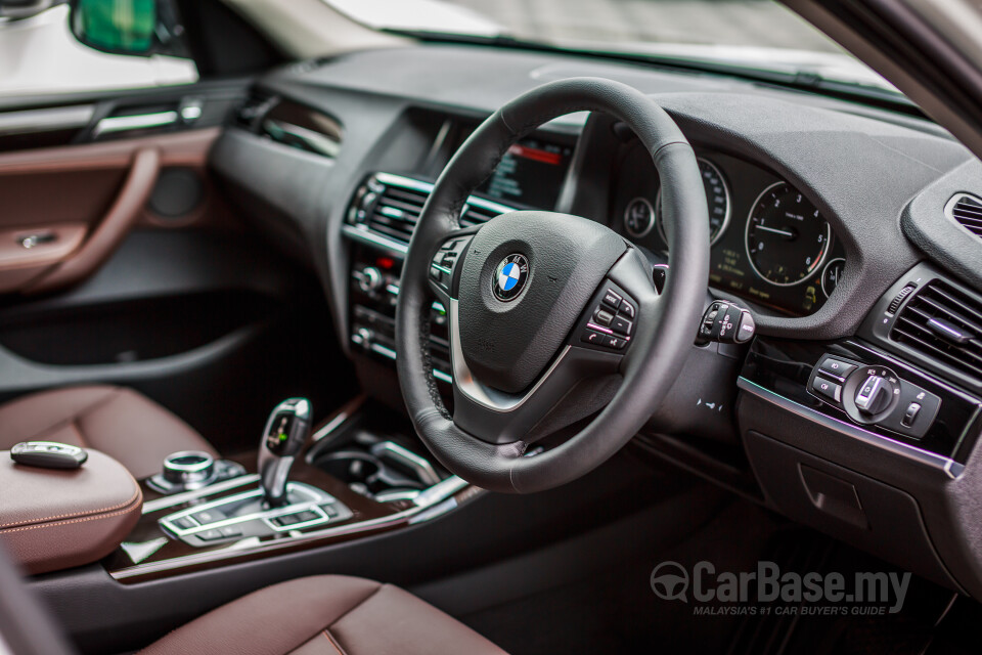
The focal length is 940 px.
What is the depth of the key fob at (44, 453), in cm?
130.4
